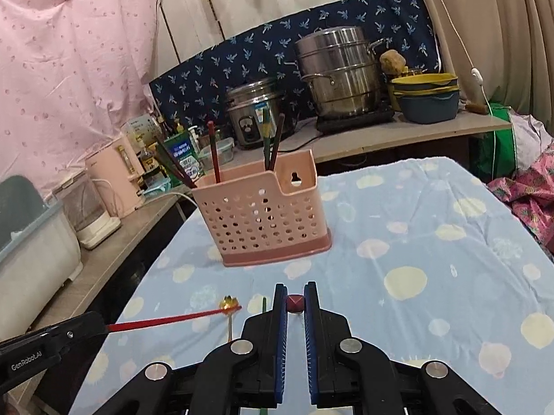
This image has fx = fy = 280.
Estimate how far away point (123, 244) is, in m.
0.587
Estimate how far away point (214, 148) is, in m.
0.371
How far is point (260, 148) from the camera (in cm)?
105.5
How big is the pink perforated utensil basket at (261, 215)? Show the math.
Real size ≈ 15.9 cm
Edges: (250, 163), (272, 262)
Apparent size = √((272 - 250)² + (262 - 163)²) = 101 px
